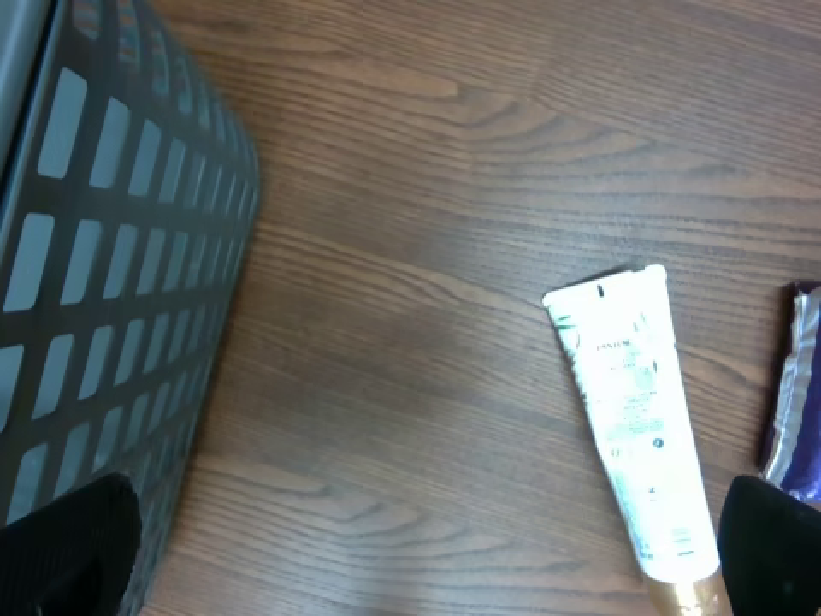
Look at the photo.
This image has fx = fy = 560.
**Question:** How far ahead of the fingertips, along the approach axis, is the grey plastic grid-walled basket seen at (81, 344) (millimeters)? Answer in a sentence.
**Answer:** Only counting the approach direction, the grey plastic grid-walled basket is forward of the fingertip plane by 84 millimeters.

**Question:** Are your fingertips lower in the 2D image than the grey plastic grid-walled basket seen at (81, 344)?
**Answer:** Yes.

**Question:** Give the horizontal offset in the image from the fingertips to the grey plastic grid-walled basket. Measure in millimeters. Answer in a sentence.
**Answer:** The lateral move that lines the hand up with the grey plastic grid-walled basket is 109 millimeters to the left.

